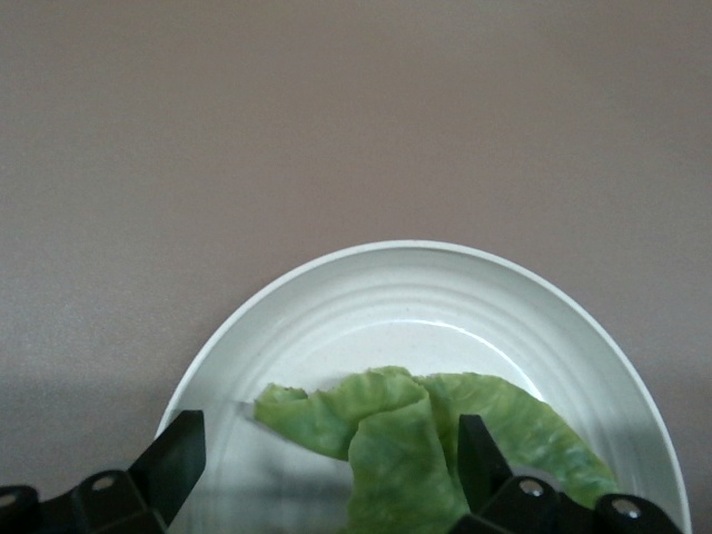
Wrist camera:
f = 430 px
### How far is the spot at pixel 245,293 located from the spot at pixel 586,86 in mm?
218

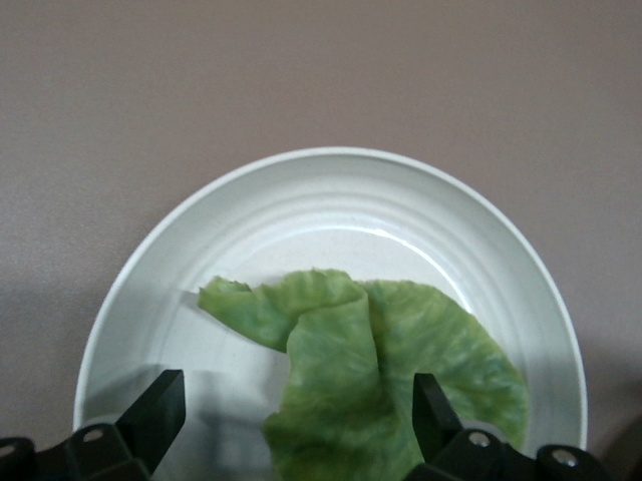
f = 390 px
### How far is the spot at pixel 438,265 located from the spot at pixel 207,85 in mm?
140

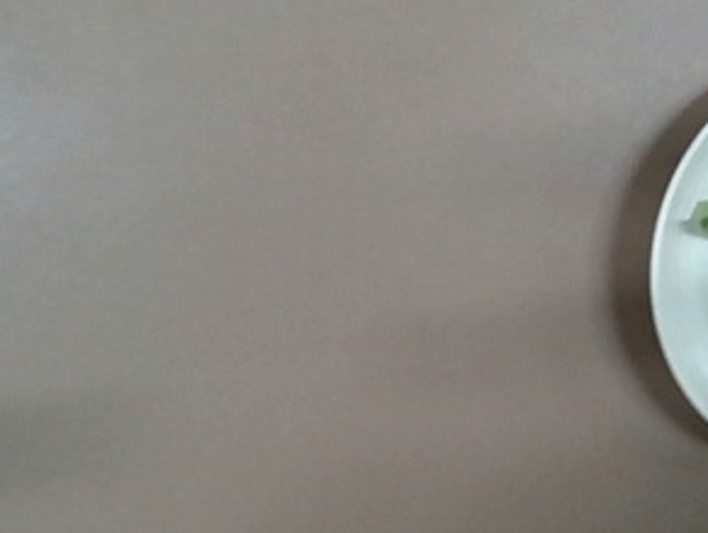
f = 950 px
### How far is the spot at pixel 468,356 located from the spot at pixel 8,514 in mm?
223

